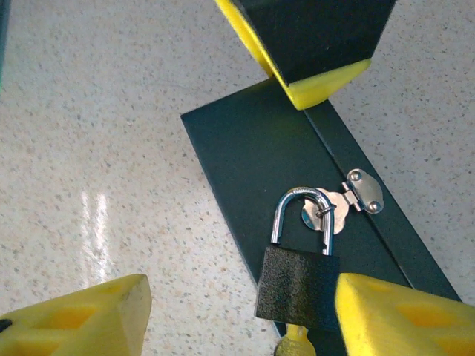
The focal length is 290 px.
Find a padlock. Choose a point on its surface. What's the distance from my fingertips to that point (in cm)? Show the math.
Where the fingertips would meet: pixel (242, 288), depth ≈ 9.3 cm
Padlock: pixel (297, 281), depth ≈ 11.6 cm
Ahead = object depth - fingertip depth = 11.6 - 9.3 = 2.3 cm
Right of the fingertips ≈ 2.2 cm
Down from the fingertips ≈ 0.6 cm
Total distance = √(ahead² + right² + down²) = √(2.3² + 2.2² + 0.6²) = 3.2 cm
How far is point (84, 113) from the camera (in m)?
0.305
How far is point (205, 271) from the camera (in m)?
0.247
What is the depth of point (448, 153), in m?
0.280
